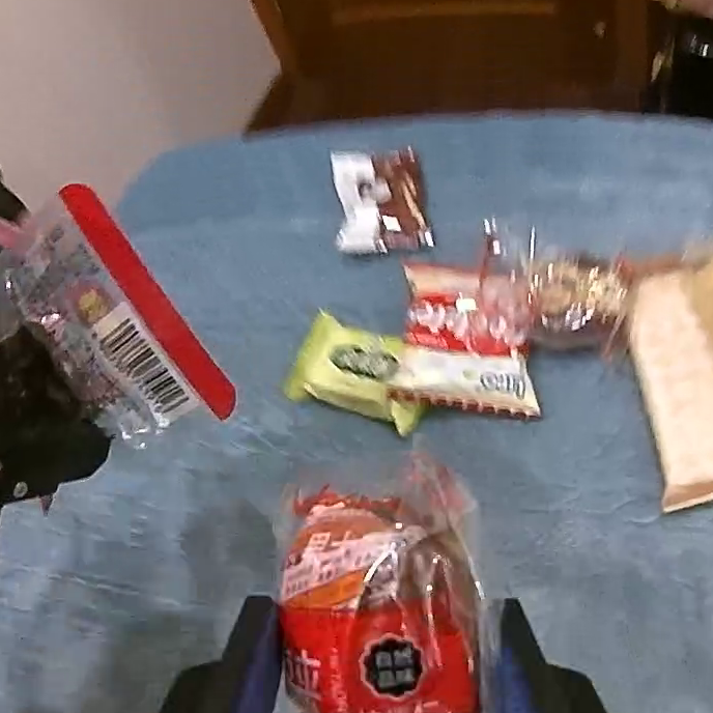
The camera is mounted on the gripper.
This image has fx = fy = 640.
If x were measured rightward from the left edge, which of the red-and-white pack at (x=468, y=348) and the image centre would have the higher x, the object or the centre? the object
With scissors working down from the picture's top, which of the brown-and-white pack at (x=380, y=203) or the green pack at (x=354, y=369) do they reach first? the brown-and-white pack
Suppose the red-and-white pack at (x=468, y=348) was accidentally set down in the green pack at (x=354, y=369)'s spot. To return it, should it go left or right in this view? right
